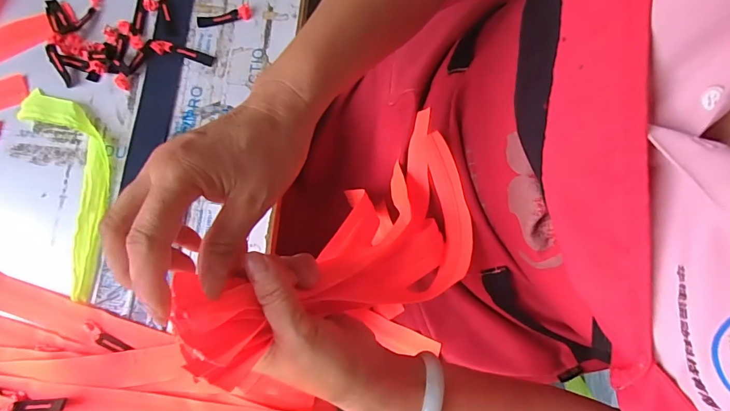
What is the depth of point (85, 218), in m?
0.395
